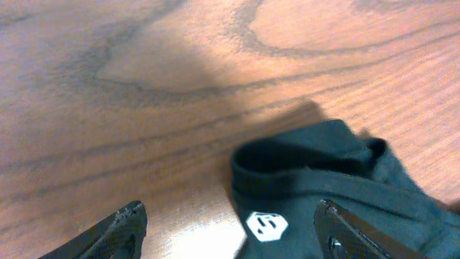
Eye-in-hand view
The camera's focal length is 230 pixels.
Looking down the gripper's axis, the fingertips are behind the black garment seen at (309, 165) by 44 millimeters.
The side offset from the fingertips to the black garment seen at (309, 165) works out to 46 millimeters to the right.
